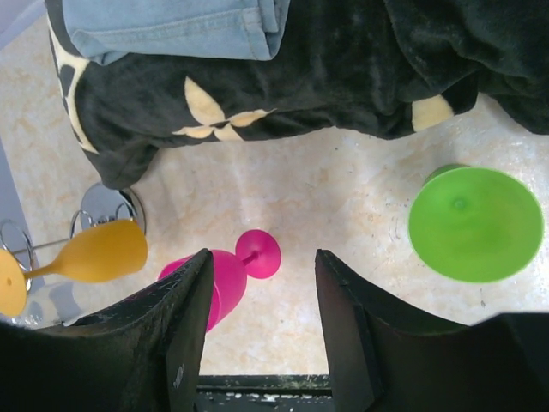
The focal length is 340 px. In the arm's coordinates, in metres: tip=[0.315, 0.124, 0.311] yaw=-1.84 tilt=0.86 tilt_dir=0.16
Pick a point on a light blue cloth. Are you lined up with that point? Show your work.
Light blue cloth: pixel (107, 29)
Going straight down, the gripper lands at: (371, 201)
Offset right in the image: about -0.166 m
Offset up in the image: about 0.142 m
Image right, in the arm's axes = (cos(yaw), sin(yaw)) = (cos(-1.84), sin(-1.84)) = (-0.266, -0.964)
Image up, in the arm's axes = (-sin(yaw), cos(yaw)) = (0.964, -0.266)
Move = offset right * image right + offset up * image up = -0.166 * (-0.266, -0.964) + 0.142 * (0.964, -0.266) = (0.181, 0.122) m
Goal = tip + move = (0.315, 0.124) + (0.181, 0.122) = (0.496, 0.246) m
Distance to move = sqrt(0.181^2 + 0.122^2) = 0.218 m
Lined up (within 0.02 m)? 0.218 >= 0.02, so no
